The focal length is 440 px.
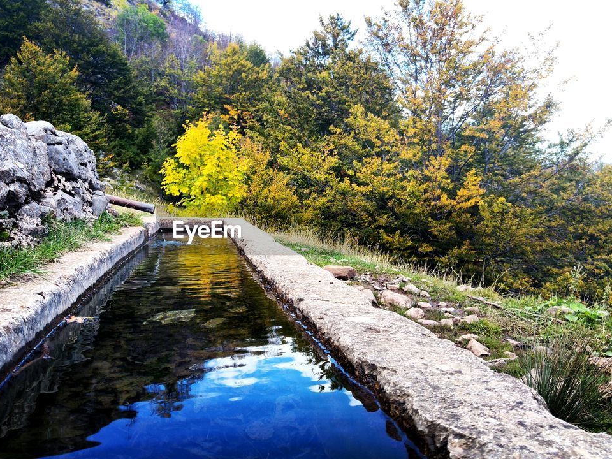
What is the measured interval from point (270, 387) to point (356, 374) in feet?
1.72

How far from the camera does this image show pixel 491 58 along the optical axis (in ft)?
47.8

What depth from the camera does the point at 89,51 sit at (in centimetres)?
2819

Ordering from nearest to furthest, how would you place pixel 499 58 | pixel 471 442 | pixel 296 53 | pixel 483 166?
pixel 471 442 < pixel 499 58 < pixel 483 166 < pixel 296 53

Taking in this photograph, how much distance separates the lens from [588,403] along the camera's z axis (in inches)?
87.0

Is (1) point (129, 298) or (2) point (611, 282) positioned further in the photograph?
(2) point (611, 282)

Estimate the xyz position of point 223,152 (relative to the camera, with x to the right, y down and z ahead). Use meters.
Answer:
(-2.73, -2.55, 14.28)

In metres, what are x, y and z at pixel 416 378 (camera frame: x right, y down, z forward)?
(0.55, 0.75, 2.25)

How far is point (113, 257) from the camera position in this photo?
6152mm

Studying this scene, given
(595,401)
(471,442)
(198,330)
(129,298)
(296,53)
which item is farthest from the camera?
(296,53)

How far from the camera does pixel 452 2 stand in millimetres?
14494

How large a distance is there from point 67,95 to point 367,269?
67.5 feet

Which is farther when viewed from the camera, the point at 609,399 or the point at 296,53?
the point at 296,53

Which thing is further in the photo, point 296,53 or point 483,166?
point 296,53

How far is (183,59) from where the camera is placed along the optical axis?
42.4 metres

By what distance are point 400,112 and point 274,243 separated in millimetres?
14920

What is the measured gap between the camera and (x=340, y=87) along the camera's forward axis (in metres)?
20.8

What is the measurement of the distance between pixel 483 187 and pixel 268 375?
47.6ft

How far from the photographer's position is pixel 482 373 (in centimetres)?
235

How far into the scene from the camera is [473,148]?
14095 millimetres

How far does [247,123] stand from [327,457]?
27.8 m

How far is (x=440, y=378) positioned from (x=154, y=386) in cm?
158

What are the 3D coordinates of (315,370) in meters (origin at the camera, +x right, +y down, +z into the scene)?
(0.06, 0.91, 2.85)
